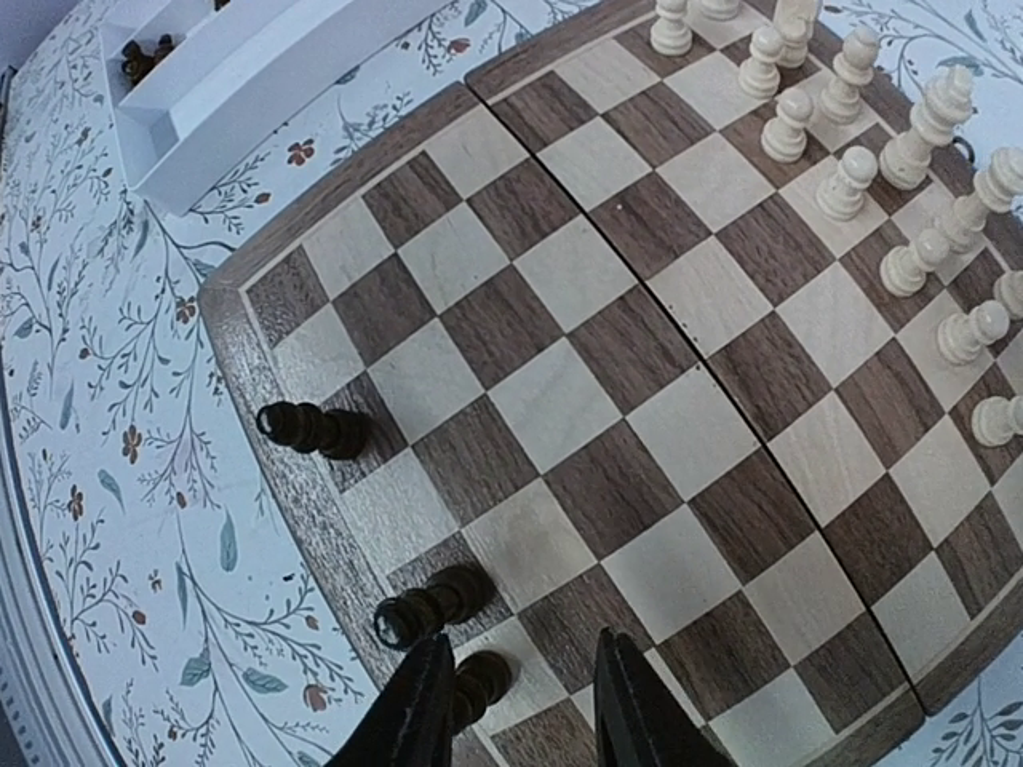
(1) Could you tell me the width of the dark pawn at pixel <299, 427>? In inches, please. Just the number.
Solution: 0.5
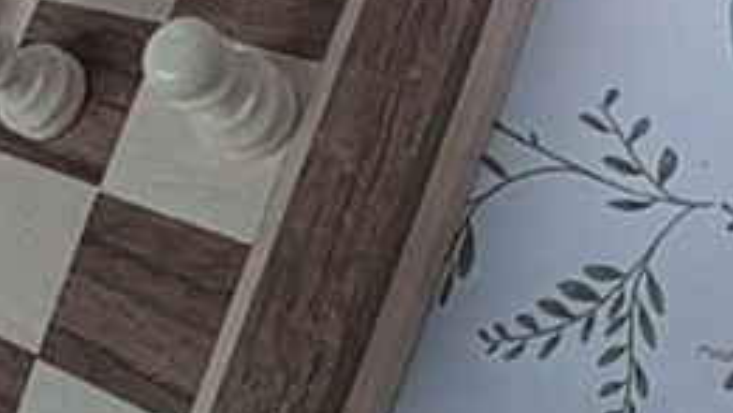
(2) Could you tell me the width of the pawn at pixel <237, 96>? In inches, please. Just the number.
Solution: 0.5
